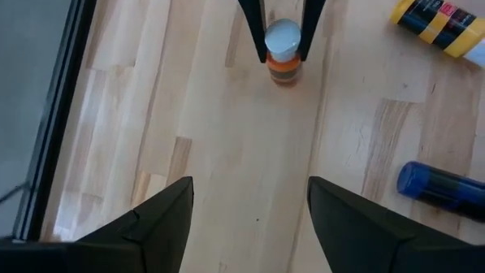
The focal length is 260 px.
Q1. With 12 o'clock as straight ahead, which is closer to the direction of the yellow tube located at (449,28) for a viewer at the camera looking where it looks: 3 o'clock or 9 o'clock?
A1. 3 o'clock.

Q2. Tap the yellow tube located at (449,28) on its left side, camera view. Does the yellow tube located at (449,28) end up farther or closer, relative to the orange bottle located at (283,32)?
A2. Farther.

